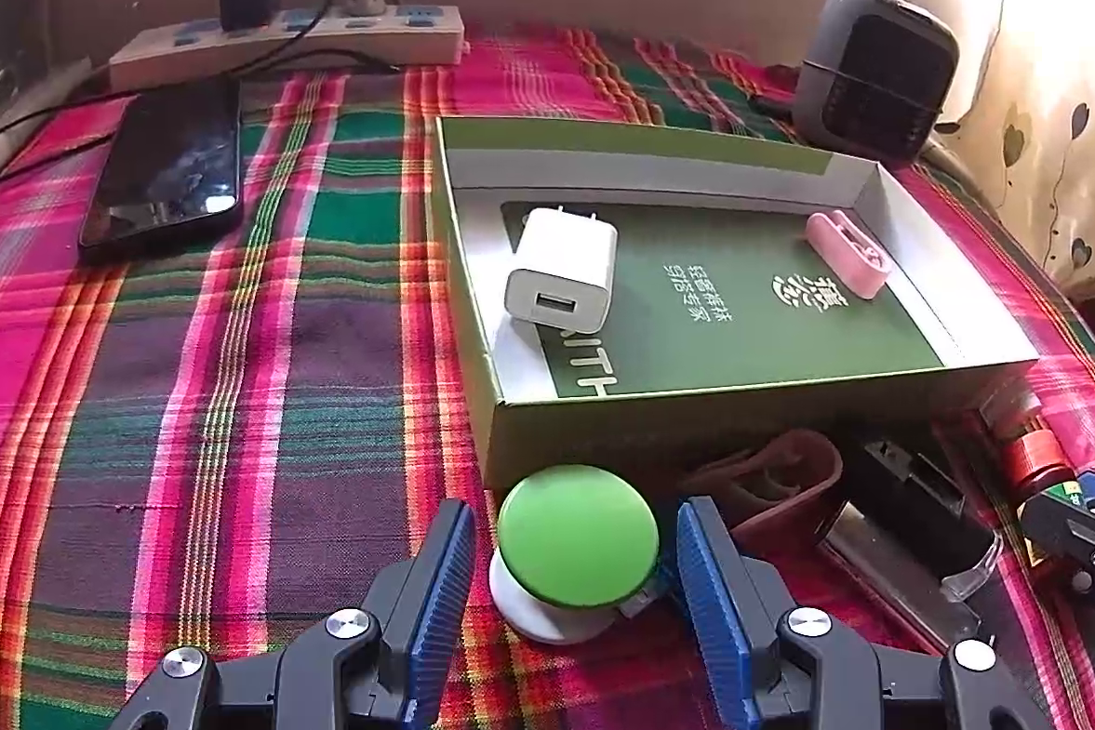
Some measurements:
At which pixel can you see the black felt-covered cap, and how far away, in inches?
There isn't a black felt-covered cap in this view.
Give a pixel on a dark red clip, and its distance along the optical axis in inches.
(x=769, y=479), 6.1 inches
the depth at the round green-topped white gadget, in inches? Reply in plain English.
The camera sees the round green-topped white gadget at a depth of 4.4 inches.
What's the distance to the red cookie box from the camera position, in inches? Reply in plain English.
I don't see the red cookie box anywhere in the frame.
Find the white USB charger. Give the pixel, then the depth in inches.
(x=560, y=279), 6.9 inches
Point to a shallow green box.
(x=760, y=404)
